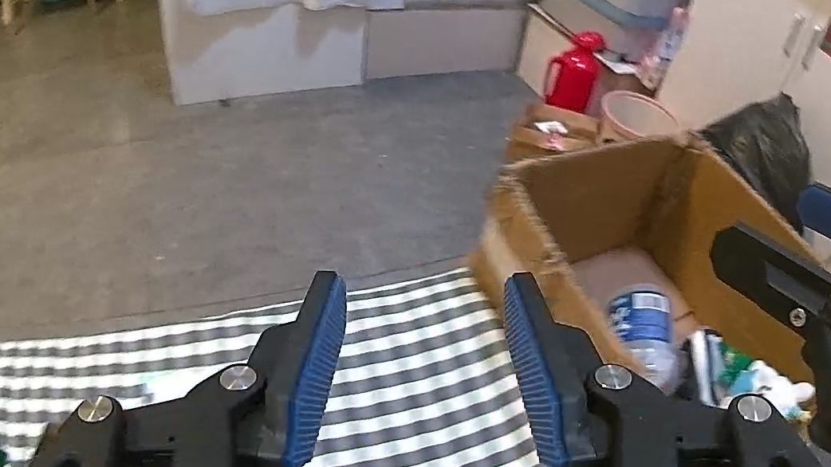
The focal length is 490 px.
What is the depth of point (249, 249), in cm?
100.1
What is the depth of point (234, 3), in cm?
121.3
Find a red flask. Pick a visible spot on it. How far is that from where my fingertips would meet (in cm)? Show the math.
Where the fingertips would meet: pixel (421, 290), depth ≈ 13.1 cm
Red flask: pixel (571, 73), depth ≈ 126.1 cm
Forward = object depth - fingertip depth = 126.1 - 13.1 = 113.0 cm
Right of the fingertips ≈ 39.9 cm
Down from the fingertips ≈ -27.1 cm
Straight-line distance = √(forward² + right² + down²) = √(113.0² + 39.9² + (-27.1)²) = 122.9 cm
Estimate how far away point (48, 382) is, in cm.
24.6
